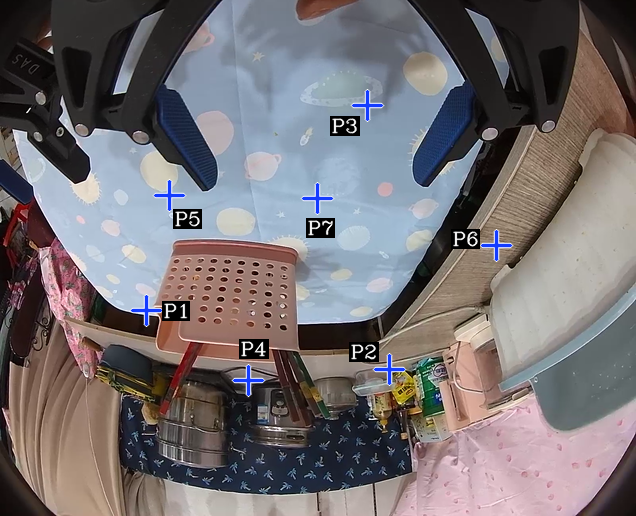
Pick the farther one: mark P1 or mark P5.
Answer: mark P1
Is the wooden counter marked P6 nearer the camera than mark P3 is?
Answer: no
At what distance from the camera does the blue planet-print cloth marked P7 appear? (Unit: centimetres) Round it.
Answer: roughly 28 centimeters
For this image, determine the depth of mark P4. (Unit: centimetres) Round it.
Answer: roughly 82 centimeters
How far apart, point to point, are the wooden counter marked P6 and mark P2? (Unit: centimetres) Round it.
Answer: roughly 66 centimeters
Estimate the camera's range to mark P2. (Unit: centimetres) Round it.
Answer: roughly 78 centimeters
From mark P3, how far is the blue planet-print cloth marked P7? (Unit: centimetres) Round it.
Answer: roughly 12 centimeters
